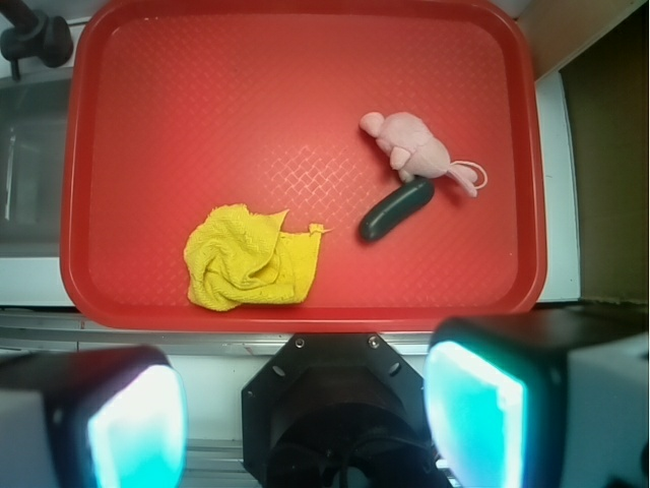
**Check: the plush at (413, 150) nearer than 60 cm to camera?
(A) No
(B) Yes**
B

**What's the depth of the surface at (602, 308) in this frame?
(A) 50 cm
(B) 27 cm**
B

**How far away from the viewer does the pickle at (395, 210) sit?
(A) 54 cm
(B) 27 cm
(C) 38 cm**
B

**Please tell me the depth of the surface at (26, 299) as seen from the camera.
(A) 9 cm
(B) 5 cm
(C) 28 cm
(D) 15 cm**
C

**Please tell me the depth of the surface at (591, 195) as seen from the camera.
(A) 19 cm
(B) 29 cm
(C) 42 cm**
B

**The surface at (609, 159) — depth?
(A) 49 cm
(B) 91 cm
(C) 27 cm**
C

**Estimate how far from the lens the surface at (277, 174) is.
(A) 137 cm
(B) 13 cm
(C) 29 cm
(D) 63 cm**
C

